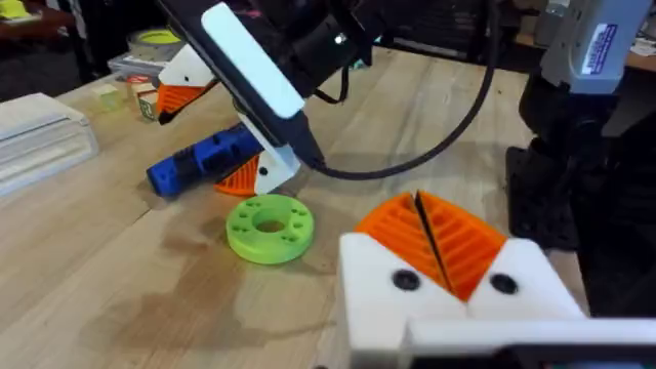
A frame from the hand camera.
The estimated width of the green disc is 0.085 m.
